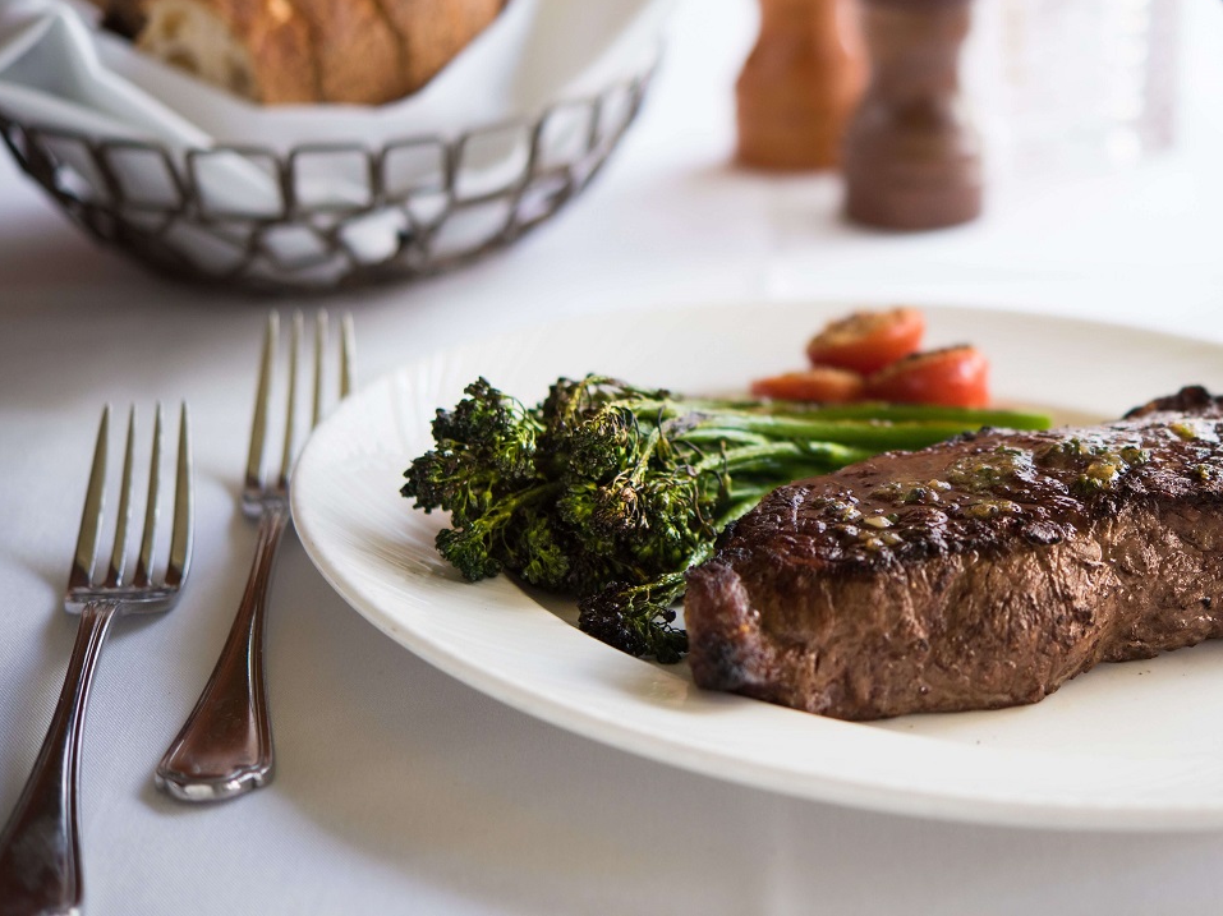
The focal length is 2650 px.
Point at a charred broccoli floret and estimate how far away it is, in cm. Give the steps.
Pixel: (633, 486)
Endpoints: (421, 509), (1042, 422)
Apparent size = √((1042 - 421)² + (509 - 422)²) = 627 px
Real size ≈ 14.5 cm
Distance = focal length · real size / apparent size = 2650 · 14.5 / 627 = 61.3 cm
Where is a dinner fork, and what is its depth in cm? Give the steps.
Pixel: (237, 677)
Endpoints: (210, 800), (317, 313)
Apparent size = √((317 - 210)² + (800 - 313)²) = 499 px
Real size ≈ 10.8 cm
Distance = focal length · real size / apparent size = 2650 · 10.8 / 499 = 57.4 cm
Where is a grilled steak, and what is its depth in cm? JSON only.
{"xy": [1042, 560], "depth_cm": 57.6}
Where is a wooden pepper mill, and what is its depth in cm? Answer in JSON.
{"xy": [800, 19], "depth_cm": 93.5}
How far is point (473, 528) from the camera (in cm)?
59.5
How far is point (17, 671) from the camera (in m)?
0.60
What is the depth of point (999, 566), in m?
0.57
